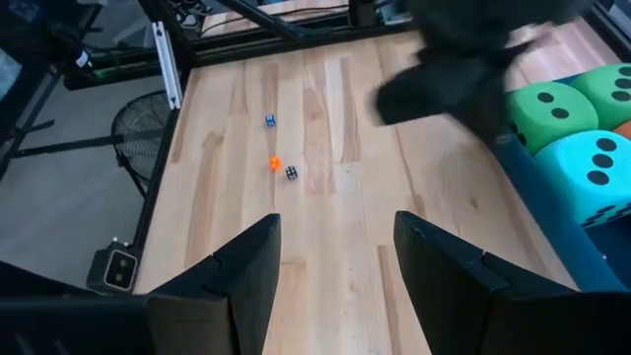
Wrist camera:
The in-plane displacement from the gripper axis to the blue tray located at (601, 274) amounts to 0.253 m to the right and 0.132 m down.
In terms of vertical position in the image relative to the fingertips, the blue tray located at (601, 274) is further down.
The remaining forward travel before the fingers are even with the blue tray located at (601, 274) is 0.145 m.
